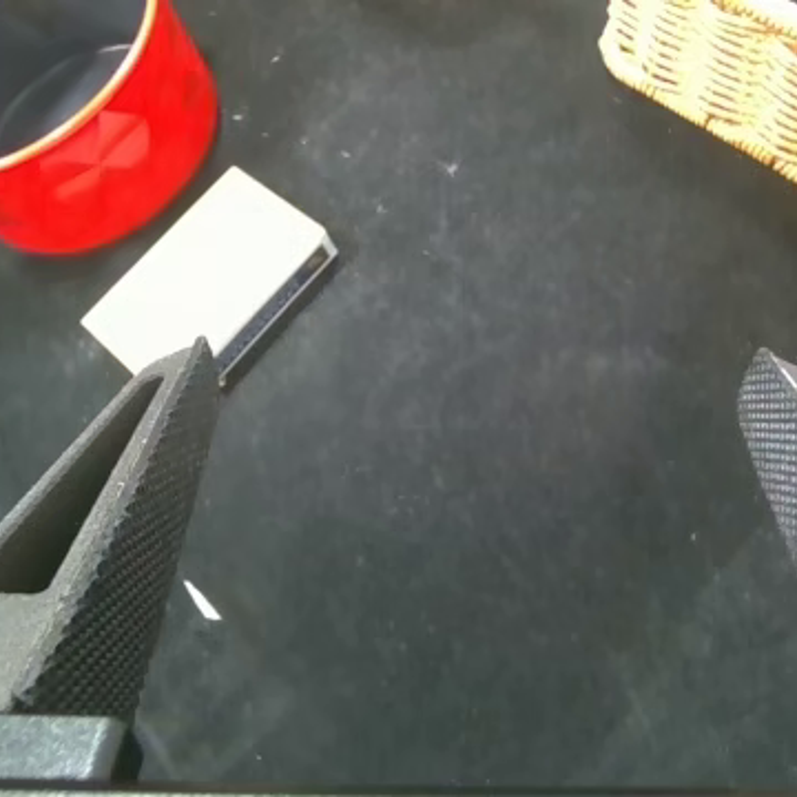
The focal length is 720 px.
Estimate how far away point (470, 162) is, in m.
0.313
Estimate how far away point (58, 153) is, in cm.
28.4
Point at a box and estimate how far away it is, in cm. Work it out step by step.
Position in the image: (211, 271)
Edge pixels: (133, 372), (293, 207)
Size in pixels = sqrt((293 - 133)**2 + (372 - 207)**2) = 230 px
Physical size ~ 9.6 cm
Distance from the camera = focal length * physical size / size in pixels = 720 * 9.6 / 230 = 30.1 cm
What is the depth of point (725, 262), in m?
0.272
